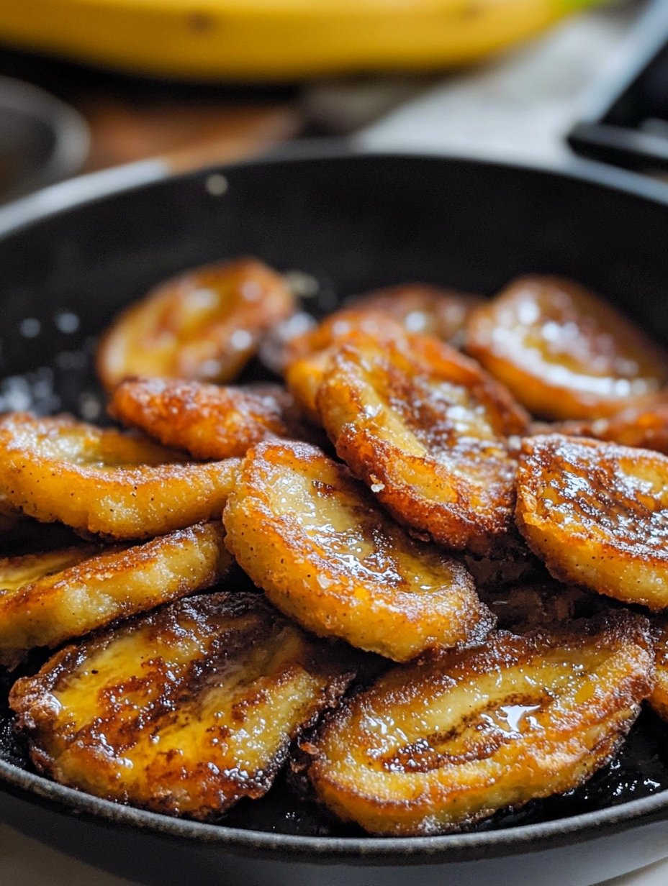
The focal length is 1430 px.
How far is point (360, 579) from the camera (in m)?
0.249
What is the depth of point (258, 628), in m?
0.259
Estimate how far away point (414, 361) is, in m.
0.303
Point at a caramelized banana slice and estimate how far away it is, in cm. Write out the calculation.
Location: (484, 728)
Endpoints: (317, 792), (652, 661)
Span in the image = sqrt((652 - 317)**2 + (792 - 661)**2) = 360 px
Physical span ~ 6.2 cm
Distance = focal length * physical span / span in the image = 1430 * 6.2 / 360 = 24.6 cm
